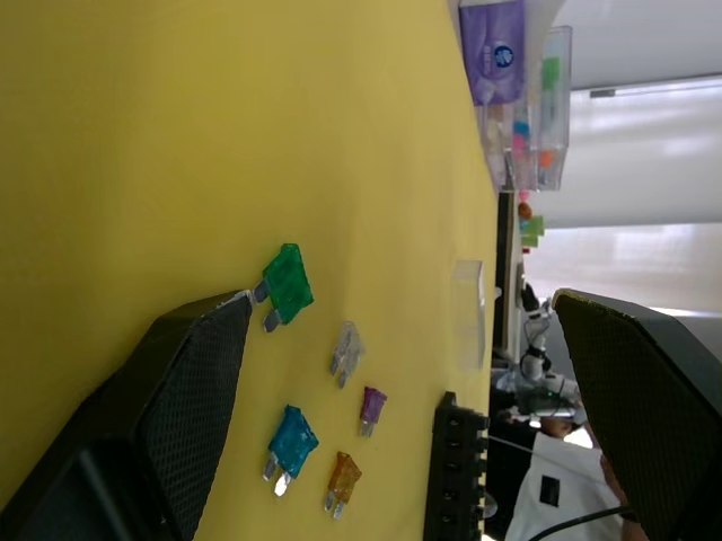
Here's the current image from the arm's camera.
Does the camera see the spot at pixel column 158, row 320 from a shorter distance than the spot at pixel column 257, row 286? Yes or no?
yes
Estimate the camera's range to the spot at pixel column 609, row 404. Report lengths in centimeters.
The camera is 7.8 centimetres from the spot at pixel column 609, row 404.
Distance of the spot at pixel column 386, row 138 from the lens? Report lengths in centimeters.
Estimated at 19.4 centimetres.
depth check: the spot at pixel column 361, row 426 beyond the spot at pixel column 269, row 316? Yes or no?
yes
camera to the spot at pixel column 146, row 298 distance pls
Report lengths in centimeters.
Roughly 7.6 centimetres from the viewpoint.
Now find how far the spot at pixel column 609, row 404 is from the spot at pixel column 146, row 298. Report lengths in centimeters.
It comes to 8.4 centimetres.
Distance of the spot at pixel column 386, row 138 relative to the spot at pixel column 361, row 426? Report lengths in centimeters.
12.1 centimetres or so.
